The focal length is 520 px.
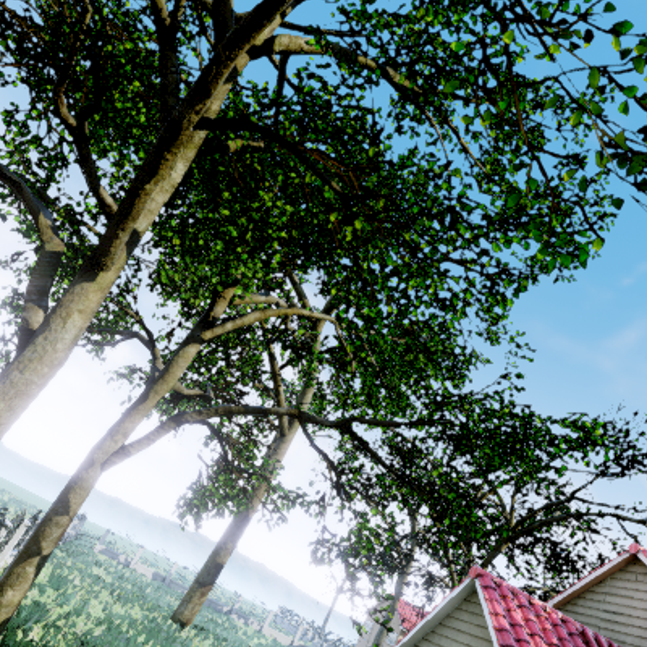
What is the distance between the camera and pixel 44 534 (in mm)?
10076

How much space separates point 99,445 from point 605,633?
49.3 ft

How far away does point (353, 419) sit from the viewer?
1115cm

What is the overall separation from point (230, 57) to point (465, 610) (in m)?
13.3

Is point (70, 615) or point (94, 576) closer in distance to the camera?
point (70, 615)

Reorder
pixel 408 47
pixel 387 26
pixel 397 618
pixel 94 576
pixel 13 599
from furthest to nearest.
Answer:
pixel 397 618
pixel 94 576
pixel 408 47
pixel 387 26
pixel 13 599

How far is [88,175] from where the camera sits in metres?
7.75

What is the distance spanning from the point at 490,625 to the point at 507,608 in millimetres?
951

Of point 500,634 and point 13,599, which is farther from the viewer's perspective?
point 500,634

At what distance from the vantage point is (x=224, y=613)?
4472 centimetres

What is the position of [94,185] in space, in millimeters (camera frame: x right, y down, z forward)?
(-3337, -1988, 7792)

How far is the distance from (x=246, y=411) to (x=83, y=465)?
3.52m

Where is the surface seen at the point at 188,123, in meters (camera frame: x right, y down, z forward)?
(-1.74, -2.56, 6.93)

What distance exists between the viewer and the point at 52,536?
10.1 metres

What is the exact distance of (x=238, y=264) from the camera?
1036 centimetres

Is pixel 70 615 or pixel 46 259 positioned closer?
pixel 46 259

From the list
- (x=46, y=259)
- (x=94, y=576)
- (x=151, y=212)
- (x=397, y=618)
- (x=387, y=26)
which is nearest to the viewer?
(x=46, y=259)

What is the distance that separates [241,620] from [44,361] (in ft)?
153

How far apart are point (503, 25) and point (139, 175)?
4.82 m

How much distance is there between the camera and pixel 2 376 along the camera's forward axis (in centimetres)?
659

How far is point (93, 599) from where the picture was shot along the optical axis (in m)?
21.8

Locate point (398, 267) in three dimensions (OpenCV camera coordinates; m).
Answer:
(1.35, -0.96, 9.27)

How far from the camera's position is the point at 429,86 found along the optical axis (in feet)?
38.2
